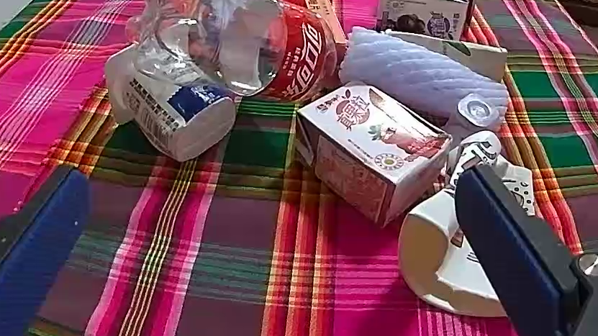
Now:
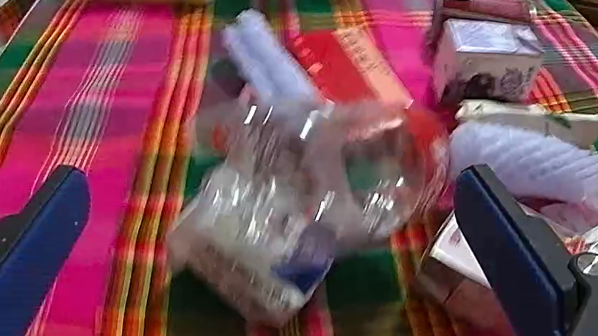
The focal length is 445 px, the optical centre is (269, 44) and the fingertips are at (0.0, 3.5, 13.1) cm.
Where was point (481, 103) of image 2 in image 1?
[395, 32]
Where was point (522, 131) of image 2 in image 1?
[416, 47]
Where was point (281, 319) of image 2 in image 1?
[175, 149]
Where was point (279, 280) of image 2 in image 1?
[173, 109]
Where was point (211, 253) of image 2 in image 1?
[133, 86]
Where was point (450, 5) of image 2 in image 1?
out of view
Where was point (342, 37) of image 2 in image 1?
out of view
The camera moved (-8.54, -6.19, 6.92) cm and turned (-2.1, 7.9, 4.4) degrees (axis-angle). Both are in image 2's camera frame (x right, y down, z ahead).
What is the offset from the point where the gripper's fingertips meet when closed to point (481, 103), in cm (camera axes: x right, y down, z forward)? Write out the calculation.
Same point in image 1: (395, 32)
Lens distortion: too large to triangulate
Estimated depth ≈ 25.0 cm
Right of the camera ≈ 13.1 cm
Down from the camera ≈ 3.7 cm
From the fingertips = (right, down, depth) − fingertips = (13.1, 3.7, 25.0) − (0.0, 3.5, 13.1) = (13.1, 0.2, 11.9) cm
Between the fingers? no
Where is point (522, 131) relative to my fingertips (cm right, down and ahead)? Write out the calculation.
Same point in image 1: (416, 47)
Lens distortion: too large to triangulate
Estimated depth ≈ 20.3 cm
Right of the camera ≈ 13.3 cm
Down from the camera ≈ 4.6 cm
From the fingertips = (right, down, depth) − fingertips = (13.3, 4.6, 20.3) − (0.0, 3.5, 13.1) = (13.3, 1.1, 7.2) cm
Between the fingers? no
